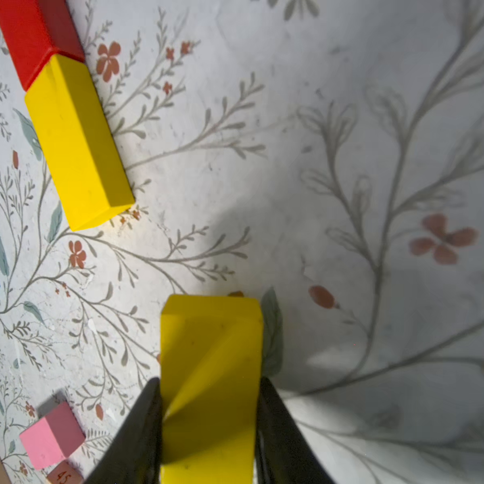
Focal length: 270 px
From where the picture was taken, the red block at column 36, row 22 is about 10.6 cm away.
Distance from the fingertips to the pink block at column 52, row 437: 14.8 cm.
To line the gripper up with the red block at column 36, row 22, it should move 7.0 cm left and 11.1 cm up.
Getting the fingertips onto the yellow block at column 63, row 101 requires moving 6.0 cm left, 8.5 cm up and 5.6 cm forward.
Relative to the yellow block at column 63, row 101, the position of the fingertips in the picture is lower.
